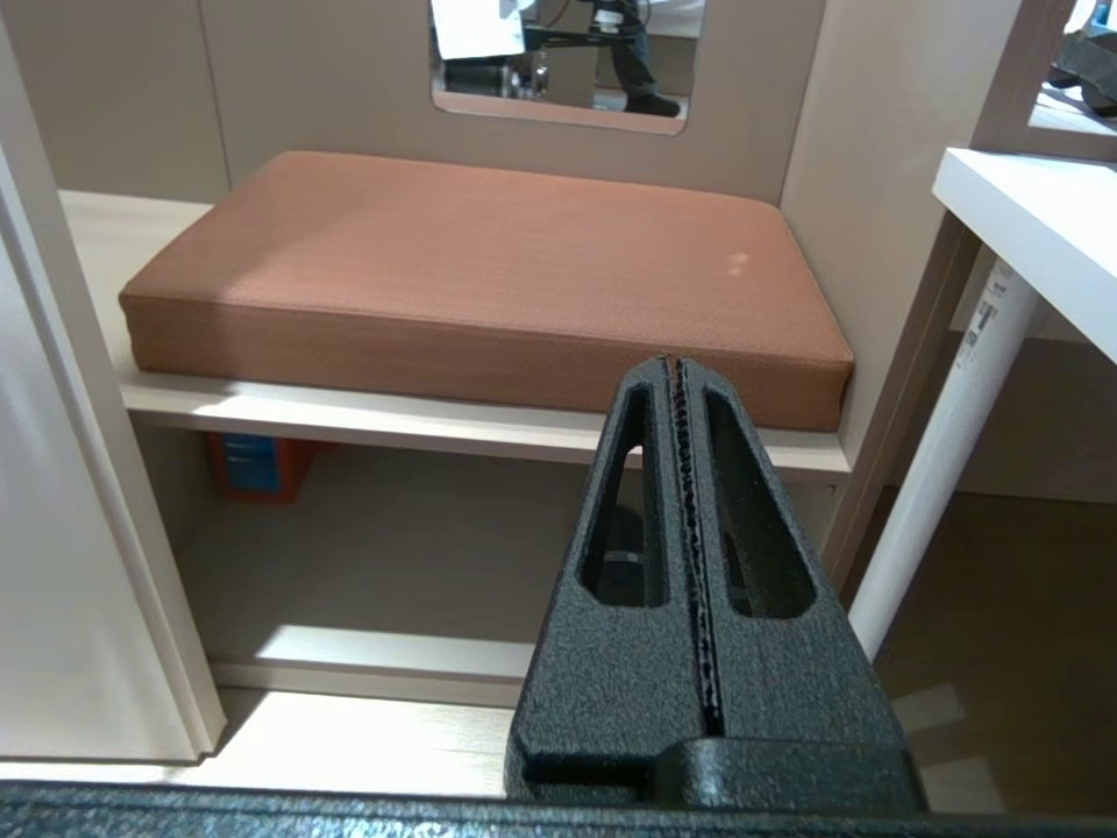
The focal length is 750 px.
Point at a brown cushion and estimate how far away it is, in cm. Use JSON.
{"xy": [386, 275], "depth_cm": 72.5}
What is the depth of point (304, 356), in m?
0.697
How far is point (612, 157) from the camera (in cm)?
101.6
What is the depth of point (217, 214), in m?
0.790
